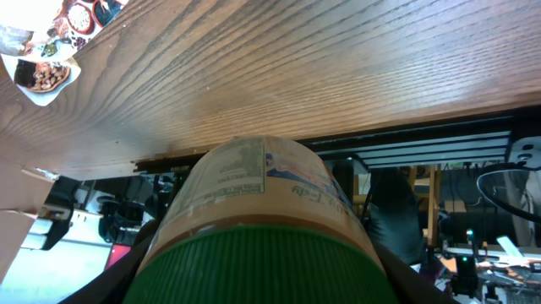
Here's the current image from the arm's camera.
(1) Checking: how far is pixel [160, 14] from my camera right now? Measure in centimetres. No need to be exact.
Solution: Pixel [160, 14] sits about 19 cm away.
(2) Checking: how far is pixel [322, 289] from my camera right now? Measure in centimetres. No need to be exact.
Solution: Pixel [322, 289] sits about 5 cm away.
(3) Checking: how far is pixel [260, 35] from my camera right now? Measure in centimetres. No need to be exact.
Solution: Pixel [260, 35] sits about 19 cm away.
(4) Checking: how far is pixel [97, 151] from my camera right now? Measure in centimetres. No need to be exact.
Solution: Pixel [97, 151] sits about 51 cm away.
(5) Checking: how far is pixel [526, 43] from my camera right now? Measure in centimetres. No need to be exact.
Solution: Pixel [526, 43] sits about 16 cm away.
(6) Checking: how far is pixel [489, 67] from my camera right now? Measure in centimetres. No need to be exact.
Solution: Pixel [489, 67] sits about 18 cm away.
